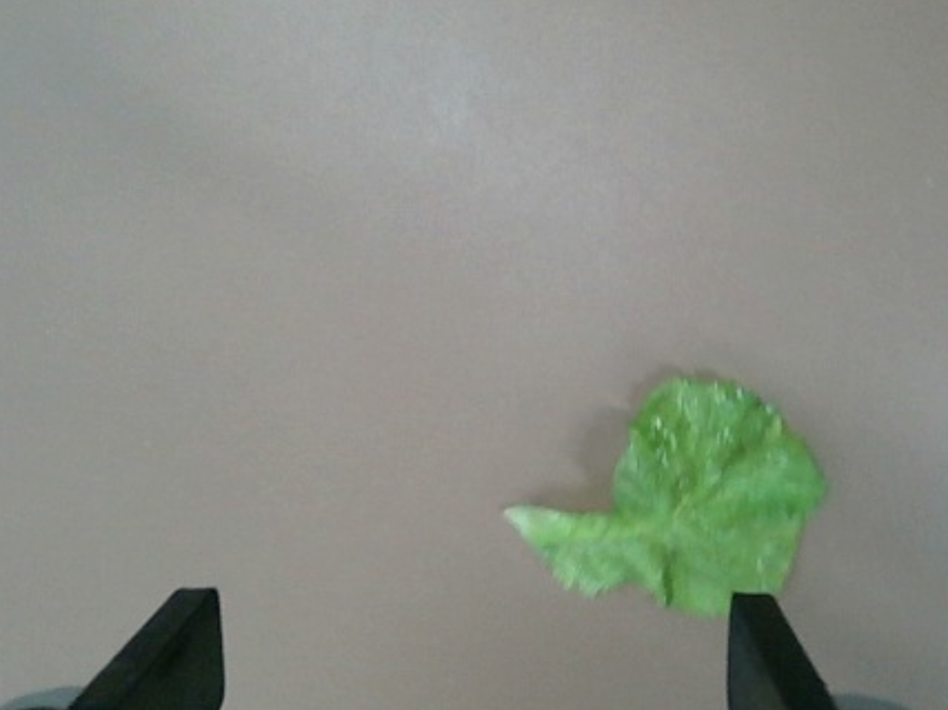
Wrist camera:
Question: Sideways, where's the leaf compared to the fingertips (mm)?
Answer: Right 111 mm.

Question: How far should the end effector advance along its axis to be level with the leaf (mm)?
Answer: 296 mm.

